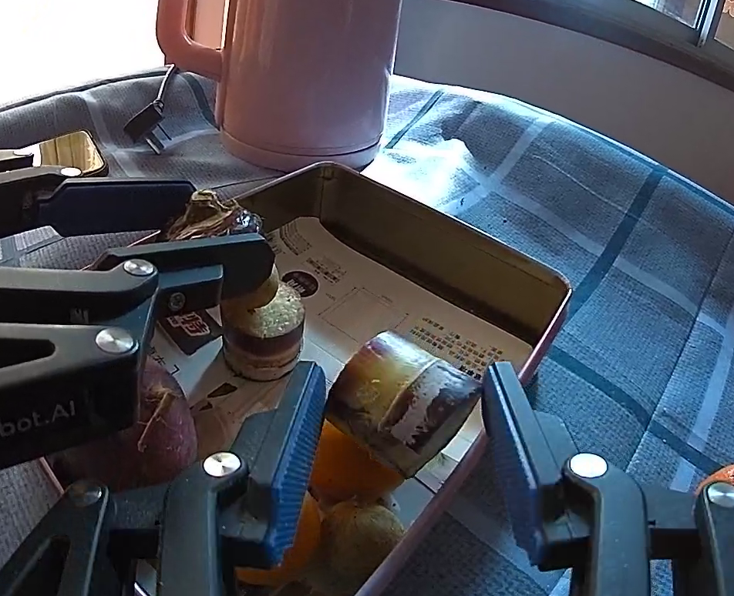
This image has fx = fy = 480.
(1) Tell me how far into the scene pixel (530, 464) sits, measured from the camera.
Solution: 8.0cm
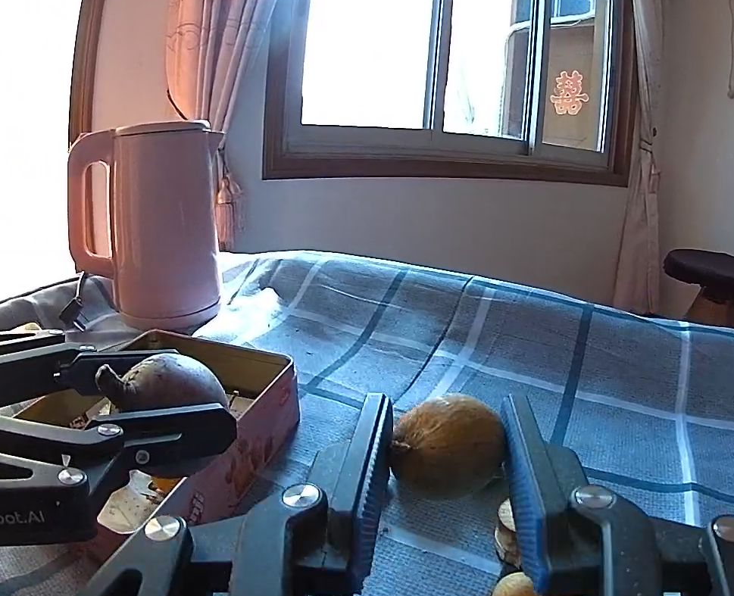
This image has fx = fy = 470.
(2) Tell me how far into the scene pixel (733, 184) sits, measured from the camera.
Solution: 177.0cm
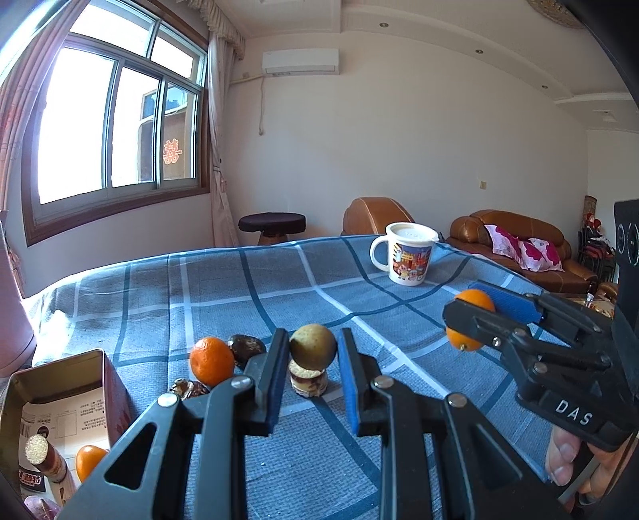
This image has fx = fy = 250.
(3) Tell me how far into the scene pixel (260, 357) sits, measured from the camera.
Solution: 9.7cm
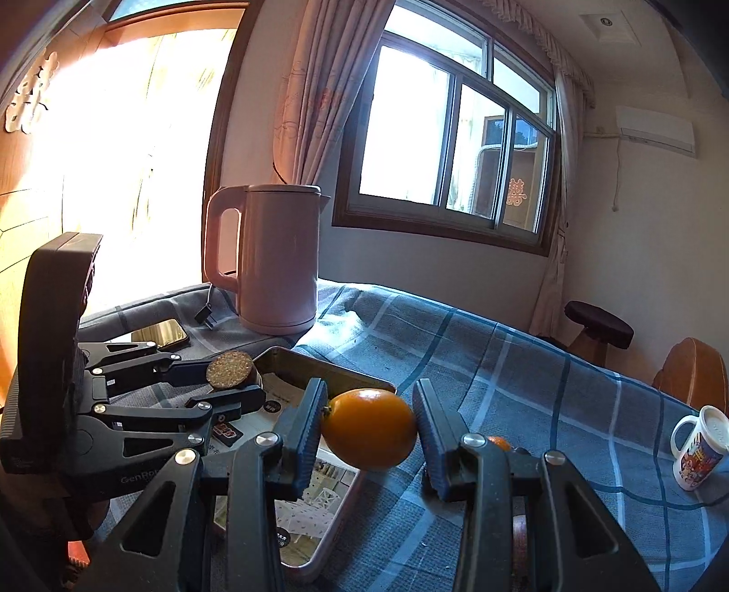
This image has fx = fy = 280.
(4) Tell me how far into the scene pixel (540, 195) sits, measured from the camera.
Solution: 177.8cm
